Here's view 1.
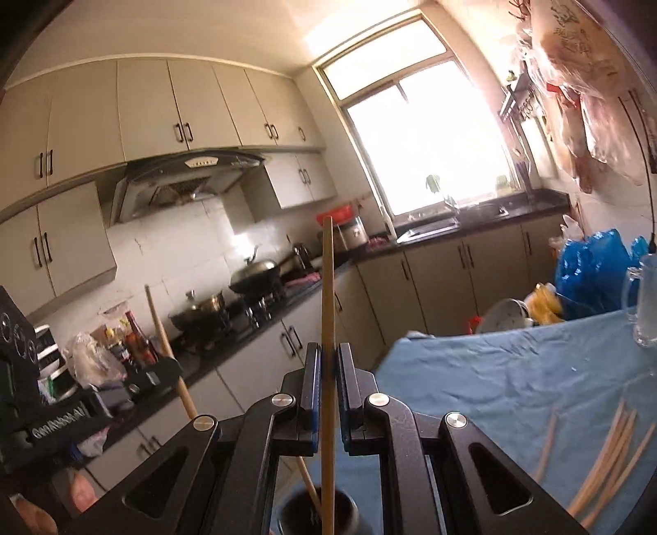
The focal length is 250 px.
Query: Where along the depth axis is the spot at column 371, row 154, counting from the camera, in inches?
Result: about 76 inches
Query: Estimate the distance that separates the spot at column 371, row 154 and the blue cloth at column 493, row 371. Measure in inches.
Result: about 79 inches
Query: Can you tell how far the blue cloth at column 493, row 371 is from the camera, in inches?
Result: about 14 inches
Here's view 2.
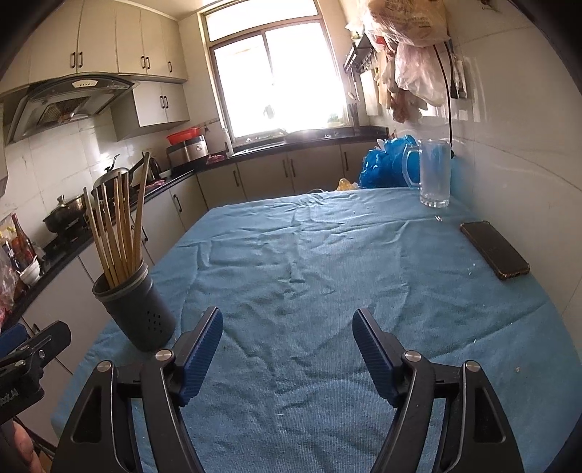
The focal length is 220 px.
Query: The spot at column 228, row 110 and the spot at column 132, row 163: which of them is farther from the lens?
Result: the spot at column 228, row 110
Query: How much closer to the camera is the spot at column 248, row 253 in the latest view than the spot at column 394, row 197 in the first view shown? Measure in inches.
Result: 62 inches
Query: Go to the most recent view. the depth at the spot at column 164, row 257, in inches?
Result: about 18 inches
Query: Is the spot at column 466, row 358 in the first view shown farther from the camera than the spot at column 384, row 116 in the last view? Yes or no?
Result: no
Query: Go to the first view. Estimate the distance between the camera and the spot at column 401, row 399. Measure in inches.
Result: about 16 inches
